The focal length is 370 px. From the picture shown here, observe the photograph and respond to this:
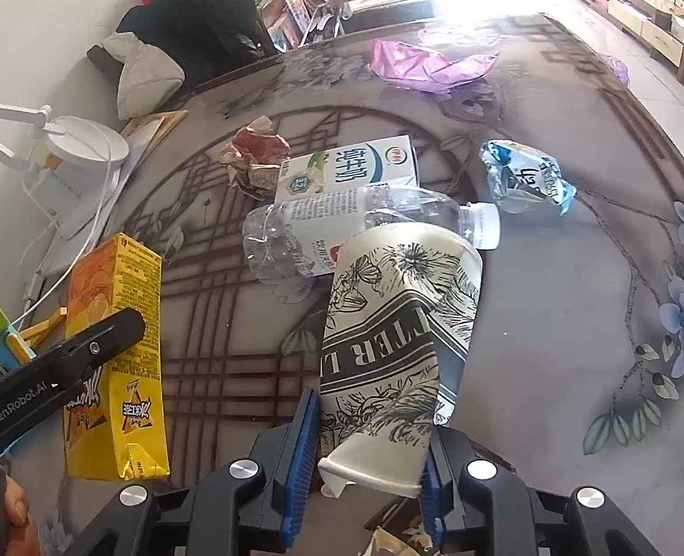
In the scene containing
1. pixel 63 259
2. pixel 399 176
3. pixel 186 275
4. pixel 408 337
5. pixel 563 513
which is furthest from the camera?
pixel 63 259

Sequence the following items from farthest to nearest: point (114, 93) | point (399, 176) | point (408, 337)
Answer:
point (114, 93) → point (399, 176) → point (408, 337)

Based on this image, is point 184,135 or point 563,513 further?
point 184,135

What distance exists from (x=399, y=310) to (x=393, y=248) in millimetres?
22

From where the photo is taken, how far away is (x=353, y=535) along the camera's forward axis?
17.3 centimetres

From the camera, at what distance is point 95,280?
17.7 centimetres

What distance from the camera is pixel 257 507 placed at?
0.065 m

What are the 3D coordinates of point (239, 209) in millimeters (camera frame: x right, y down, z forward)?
(-101, -68, 349)

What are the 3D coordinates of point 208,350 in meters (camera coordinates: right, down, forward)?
(-0.106, 0.056, 0.273)

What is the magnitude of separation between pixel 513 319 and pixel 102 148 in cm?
59.6

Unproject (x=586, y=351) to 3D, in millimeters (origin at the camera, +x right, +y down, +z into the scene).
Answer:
(149, 42, 185)

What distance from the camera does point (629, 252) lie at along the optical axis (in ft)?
0.673

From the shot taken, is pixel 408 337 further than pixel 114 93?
No

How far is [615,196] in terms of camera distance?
231mm

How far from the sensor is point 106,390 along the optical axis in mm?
144

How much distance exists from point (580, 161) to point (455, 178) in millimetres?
117

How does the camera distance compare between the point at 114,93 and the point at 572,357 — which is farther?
the point at 114,93

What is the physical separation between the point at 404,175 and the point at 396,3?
1.834 meters

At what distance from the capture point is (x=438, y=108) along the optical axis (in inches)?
13.57

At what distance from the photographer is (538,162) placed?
0.223m

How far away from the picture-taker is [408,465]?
0.087 meters

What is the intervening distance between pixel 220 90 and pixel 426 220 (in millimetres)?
519

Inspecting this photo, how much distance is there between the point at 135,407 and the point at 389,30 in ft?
1.994
